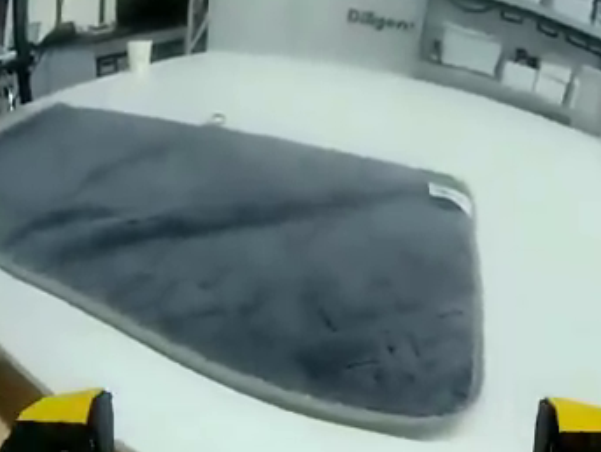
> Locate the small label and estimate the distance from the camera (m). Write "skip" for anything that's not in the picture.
(449, 197), 0.37 m
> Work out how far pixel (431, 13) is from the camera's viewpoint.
2.25 m
